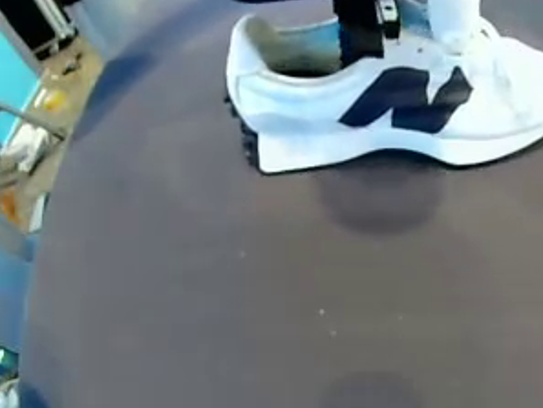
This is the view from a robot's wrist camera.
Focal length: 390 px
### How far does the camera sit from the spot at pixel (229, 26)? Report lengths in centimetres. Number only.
47.3

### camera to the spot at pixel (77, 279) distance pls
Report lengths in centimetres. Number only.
33.2

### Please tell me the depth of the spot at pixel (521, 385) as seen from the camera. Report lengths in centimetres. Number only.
19.3

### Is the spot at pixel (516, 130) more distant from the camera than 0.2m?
yes

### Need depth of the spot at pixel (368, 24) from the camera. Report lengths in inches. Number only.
8.4

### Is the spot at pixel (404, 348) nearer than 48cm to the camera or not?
yes

